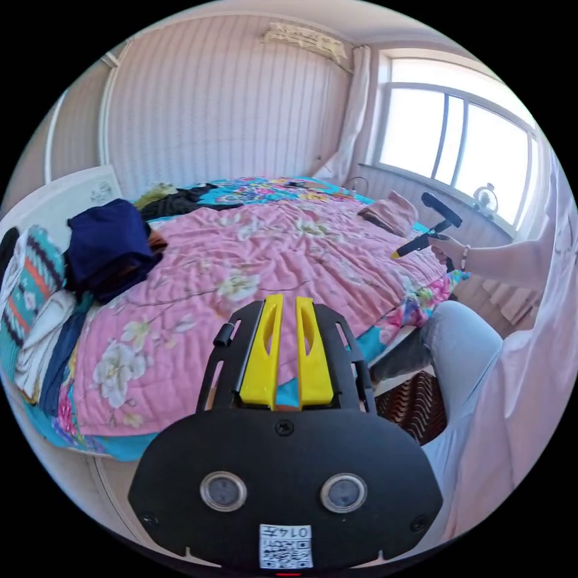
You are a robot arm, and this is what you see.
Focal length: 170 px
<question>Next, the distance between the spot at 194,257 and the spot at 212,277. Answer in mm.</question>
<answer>124 millimetres</answer>
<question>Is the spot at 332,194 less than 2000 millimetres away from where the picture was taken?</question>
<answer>Yes</answer>
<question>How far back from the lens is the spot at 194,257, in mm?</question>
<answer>443 millimetres</answer>
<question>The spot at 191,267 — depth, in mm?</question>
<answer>412 millimetres</answer>
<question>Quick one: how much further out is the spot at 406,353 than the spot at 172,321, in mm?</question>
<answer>223 millimetres</answer>
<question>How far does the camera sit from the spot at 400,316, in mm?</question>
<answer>388 millimetres</answer>
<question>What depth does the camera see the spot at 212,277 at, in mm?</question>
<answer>388 millimetres</answer>
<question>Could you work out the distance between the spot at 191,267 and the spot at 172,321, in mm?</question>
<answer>181 millimetres</answer>
